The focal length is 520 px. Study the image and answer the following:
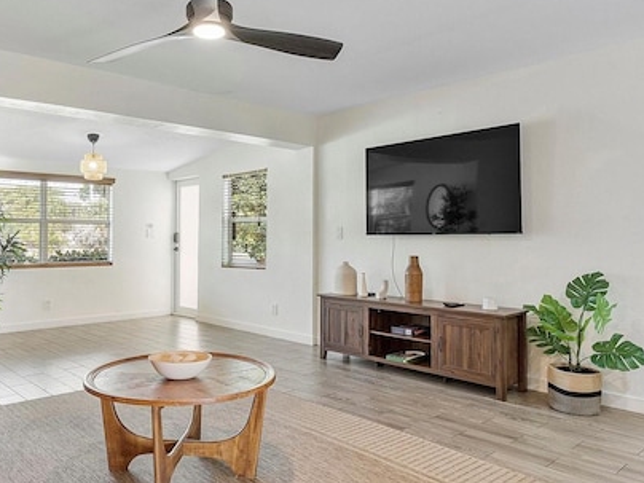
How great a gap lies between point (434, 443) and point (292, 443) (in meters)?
0.83

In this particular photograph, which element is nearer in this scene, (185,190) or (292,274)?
(292,274)

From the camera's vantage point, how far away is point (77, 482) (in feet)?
8.04

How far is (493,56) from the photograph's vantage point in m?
4.15

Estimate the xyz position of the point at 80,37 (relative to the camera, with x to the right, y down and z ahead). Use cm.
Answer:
(-163, -138, 331)

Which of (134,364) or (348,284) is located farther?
(348,284)

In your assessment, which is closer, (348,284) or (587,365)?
(587,365)

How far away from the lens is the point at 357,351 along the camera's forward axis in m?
5.00

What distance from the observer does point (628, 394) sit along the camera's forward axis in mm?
4017

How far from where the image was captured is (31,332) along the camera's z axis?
20.4 feet

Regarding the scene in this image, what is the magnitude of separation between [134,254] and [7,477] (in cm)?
527

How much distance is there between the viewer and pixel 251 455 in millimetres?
2582

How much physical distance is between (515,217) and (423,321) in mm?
1237

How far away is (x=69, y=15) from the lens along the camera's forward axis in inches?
117

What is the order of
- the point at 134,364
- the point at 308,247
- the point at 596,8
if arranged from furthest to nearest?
the point at 308,247 → the point at 596,8 → the point at 134,364

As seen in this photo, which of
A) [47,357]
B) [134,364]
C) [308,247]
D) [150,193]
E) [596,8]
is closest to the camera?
[134,364]

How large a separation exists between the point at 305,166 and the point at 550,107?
2592 millimetres

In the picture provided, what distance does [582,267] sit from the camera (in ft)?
13.8

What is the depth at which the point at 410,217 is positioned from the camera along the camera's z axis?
197 inches

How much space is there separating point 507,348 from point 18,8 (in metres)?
4.03

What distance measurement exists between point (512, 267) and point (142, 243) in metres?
5.24

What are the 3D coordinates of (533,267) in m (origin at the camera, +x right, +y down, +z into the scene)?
(1.64, 0.20, 4.43)

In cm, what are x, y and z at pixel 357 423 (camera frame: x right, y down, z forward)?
(21, 118, 348)
